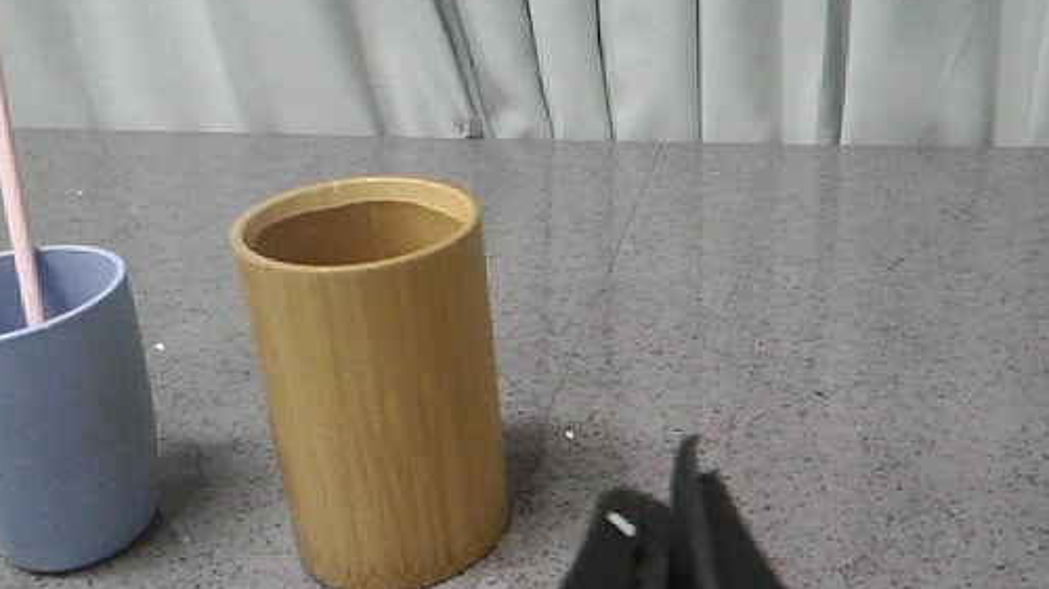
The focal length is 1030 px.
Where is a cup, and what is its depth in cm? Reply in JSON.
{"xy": [366, 286], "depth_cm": 31.8}
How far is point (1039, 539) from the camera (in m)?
0.387
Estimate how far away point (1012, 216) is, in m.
0.664
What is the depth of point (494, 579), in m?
0.377
